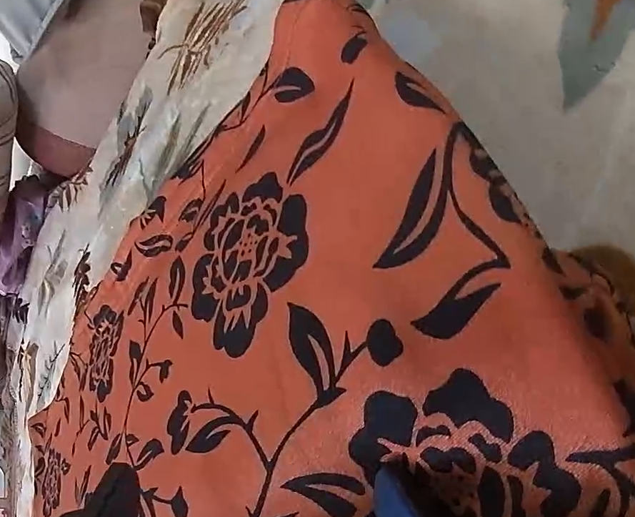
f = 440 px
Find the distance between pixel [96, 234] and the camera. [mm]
451 millimetres
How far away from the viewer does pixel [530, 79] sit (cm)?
12 centimetres
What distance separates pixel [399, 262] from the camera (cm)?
11 centimetres
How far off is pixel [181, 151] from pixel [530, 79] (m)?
0.28 metres
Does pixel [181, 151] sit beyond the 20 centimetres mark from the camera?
Yes
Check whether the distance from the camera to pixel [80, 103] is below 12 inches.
No
